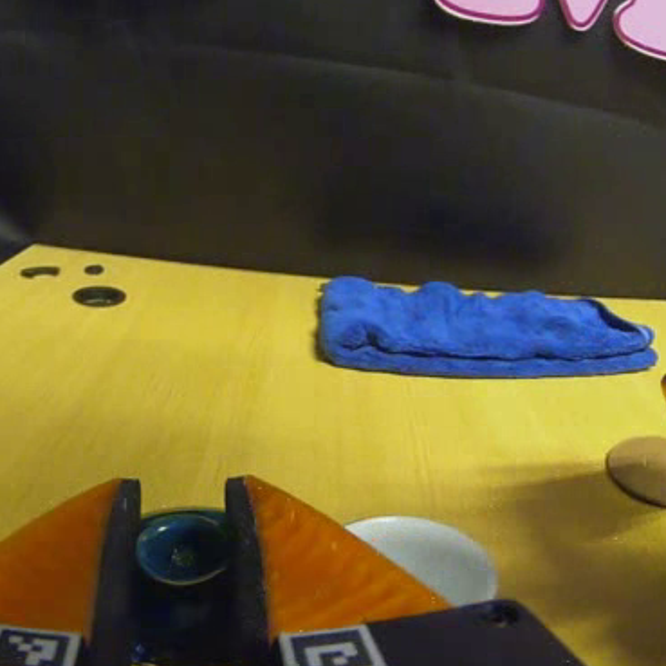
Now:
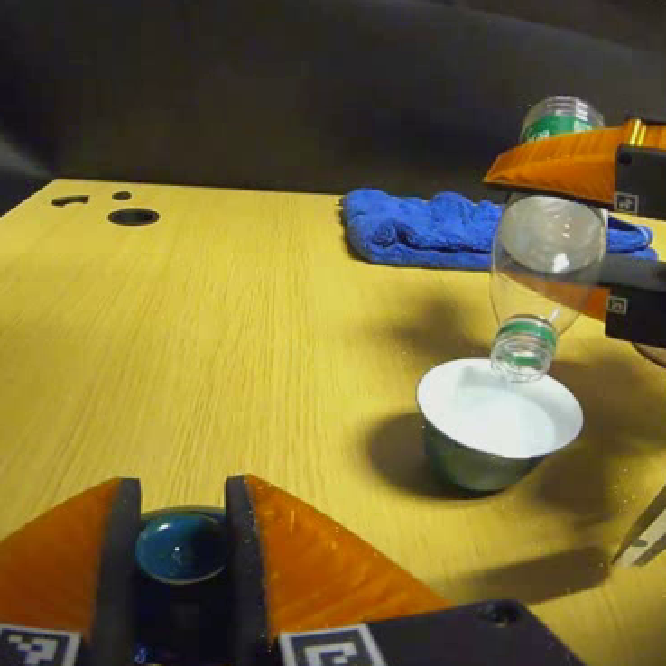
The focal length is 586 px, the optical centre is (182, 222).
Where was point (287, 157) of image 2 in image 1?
[268, 238]
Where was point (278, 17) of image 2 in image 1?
[260, 88]
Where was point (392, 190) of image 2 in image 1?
[376, 278]
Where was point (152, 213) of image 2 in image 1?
[119, 293]
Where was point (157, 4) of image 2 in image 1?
[133, 71]
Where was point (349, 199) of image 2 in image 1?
[329, 287]
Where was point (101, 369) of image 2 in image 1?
[8, 477]
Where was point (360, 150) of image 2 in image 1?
[343, 235]
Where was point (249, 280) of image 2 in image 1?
[196, 381]
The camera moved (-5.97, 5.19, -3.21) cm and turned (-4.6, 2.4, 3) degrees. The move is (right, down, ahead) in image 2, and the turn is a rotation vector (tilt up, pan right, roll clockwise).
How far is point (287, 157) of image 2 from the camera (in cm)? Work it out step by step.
Same point in image 1: (268, 238)
Lens distortion: too large to triangulate
Estimated depth ≈ 70.6 cm
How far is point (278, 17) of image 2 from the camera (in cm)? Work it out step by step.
Same point in image 1: (260, 88)
Lens distortion: too large to triangulate
Estimated depth ≈ 60.3 cm
